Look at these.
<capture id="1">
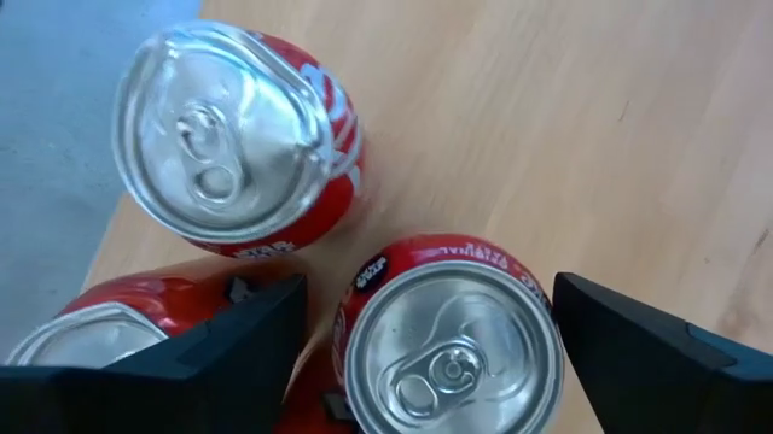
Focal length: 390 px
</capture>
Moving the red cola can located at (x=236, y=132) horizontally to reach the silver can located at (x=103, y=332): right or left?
Left.
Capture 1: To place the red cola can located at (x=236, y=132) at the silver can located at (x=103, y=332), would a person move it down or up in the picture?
Down.
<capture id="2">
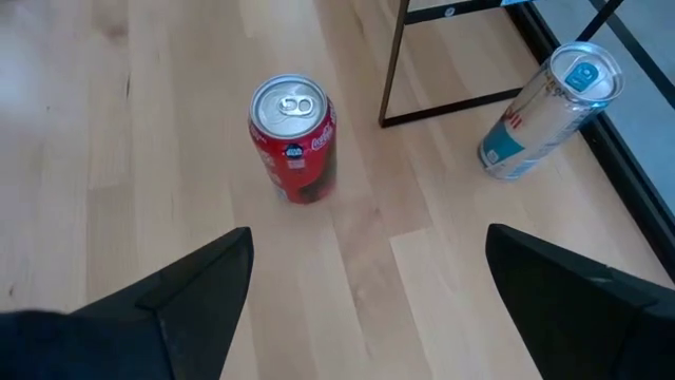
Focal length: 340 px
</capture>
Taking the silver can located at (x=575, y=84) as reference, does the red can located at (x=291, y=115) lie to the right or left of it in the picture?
Left.
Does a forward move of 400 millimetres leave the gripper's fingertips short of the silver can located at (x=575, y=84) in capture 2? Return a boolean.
False
